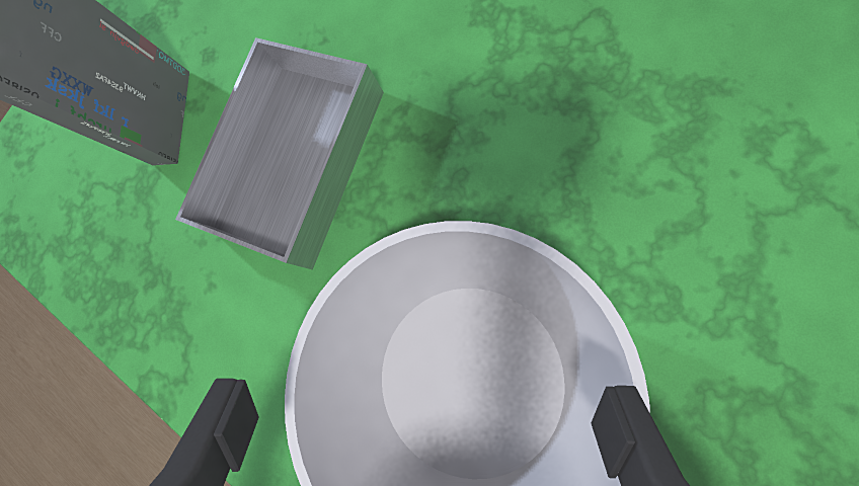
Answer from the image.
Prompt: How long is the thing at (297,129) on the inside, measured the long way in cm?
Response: 10.8 centimeters.

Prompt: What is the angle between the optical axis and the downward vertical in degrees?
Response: 16°.

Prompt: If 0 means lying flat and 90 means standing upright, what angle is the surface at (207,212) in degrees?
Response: 90°.

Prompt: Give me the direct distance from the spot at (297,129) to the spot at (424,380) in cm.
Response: 16.5 centimeters.

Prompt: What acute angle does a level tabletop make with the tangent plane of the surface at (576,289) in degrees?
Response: 80°.

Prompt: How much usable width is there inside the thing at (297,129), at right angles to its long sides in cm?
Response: 6.8 centimeters.

